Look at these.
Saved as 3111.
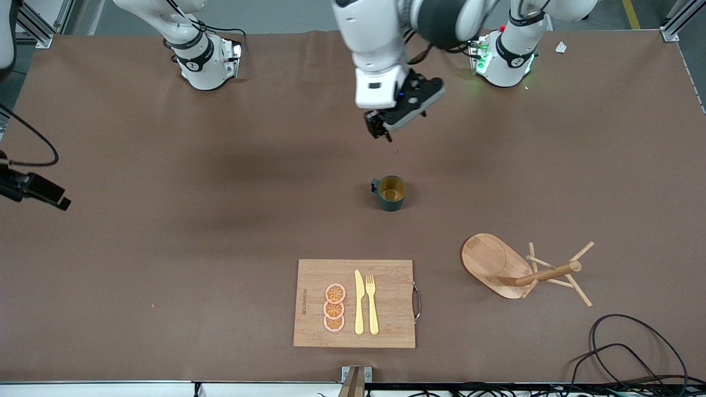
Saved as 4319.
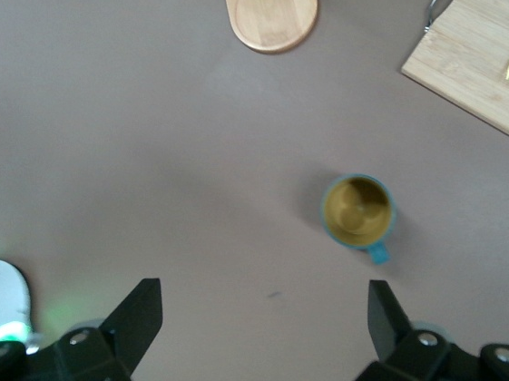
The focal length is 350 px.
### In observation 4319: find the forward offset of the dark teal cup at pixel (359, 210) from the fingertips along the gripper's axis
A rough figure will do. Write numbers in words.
Thirty-one centimetres.

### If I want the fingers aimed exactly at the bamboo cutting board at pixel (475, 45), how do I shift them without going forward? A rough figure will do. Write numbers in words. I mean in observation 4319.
Right: twenty-six centimetres; up: nineteen centimetres.

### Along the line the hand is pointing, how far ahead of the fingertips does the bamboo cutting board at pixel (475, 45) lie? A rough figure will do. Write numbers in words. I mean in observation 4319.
Thirty-one centimetres.

